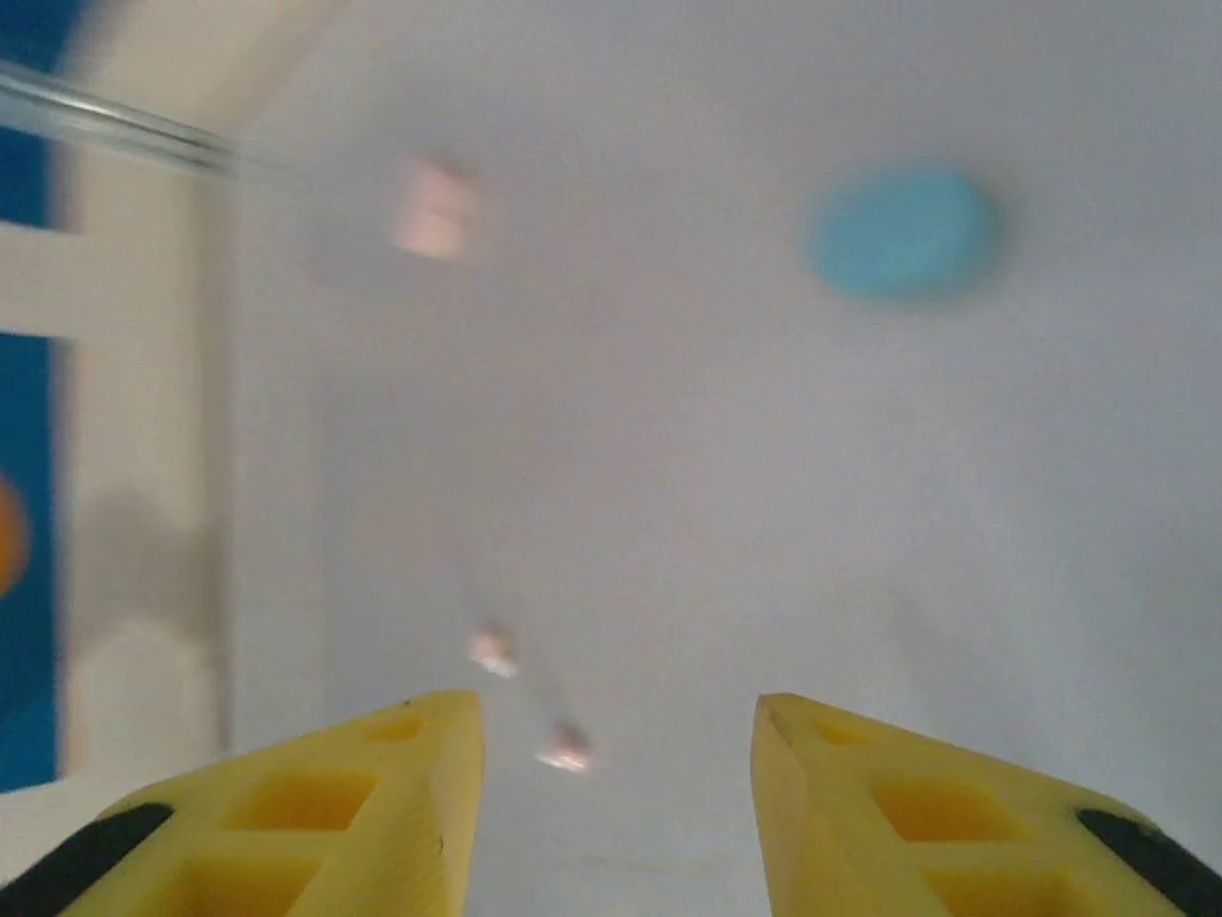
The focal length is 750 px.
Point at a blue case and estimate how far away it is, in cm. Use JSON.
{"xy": [902, 234], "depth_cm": 24.7}
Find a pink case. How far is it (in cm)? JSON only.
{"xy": [434, 209], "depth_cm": 46.1}
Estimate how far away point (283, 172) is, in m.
0.673
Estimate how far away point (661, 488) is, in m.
0.347
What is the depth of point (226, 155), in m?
0.782
